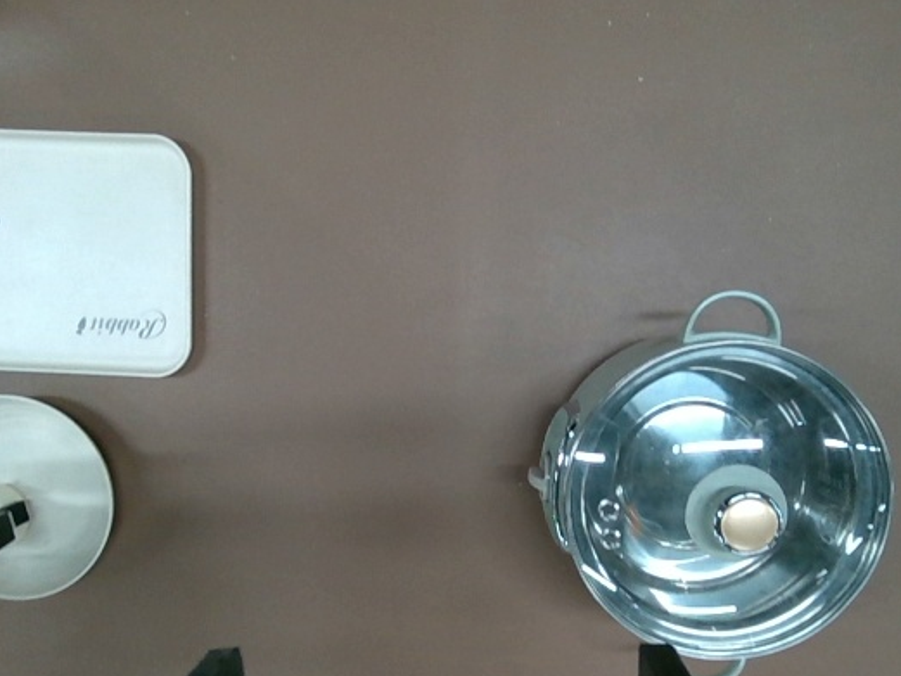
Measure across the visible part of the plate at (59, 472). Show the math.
Actual size: about 19.9 cm
Opposite edges: (21, 396), (21, 600)
Apparent size = 600 - 396 = 204 px
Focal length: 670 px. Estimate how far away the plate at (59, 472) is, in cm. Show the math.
Depth = focal length * actual size / apparent size = 670 * 19.9 / 204 = 65.4 cm
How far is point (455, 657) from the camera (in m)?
0.650
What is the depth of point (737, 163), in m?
0.590
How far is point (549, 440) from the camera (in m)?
0.568
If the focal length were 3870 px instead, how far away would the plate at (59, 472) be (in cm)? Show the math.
Depth = focal length * actual size / apparent size = 3870 * 19.9 / 204 = 377.5 cm
